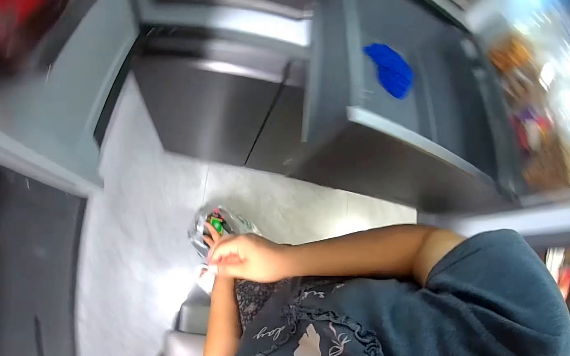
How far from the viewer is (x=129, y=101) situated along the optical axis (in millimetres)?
1161

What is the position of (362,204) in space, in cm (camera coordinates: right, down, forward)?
(47.3, 15.1, 149.4)

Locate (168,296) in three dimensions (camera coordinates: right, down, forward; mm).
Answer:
(-629, 641, 1163)

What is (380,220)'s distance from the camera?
56.17 inches

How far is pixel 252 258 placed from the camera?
0.324m

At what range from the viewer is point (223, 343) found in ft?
1.129

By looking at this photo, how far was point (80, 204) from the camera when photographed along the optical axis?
986 millimetres

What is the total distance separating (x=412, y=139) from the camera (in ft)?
0.803

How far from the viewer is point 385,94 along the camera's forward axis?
1.771 feet

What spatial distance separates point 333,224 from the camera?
137.6 cm

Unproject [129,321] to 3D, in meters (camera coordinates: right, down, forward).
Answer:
(-0.862, 0.790, 1.049)

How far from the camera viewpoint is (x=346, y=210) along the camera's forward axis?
56.92 inches
